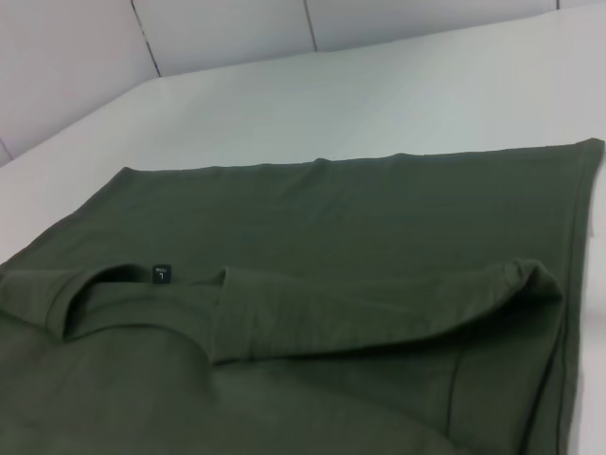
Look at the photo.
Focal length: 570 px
- the point at x=521, y=171 or the point at x=201, y=49 nearer camera: point at x=521, y=171
- distance from camera to the point at x=350, y=378 (cm): 31.3
- distance from camera to the point at x=143, y=21 (cm): 115.3
- lens-to-point at x=146, y=247 distance (cm): 52.9
- distance from camera to the point at x=122, y=376 (cm): 37.1
- sensor-to-point at x=409, y=118 distance (cm): 63.7
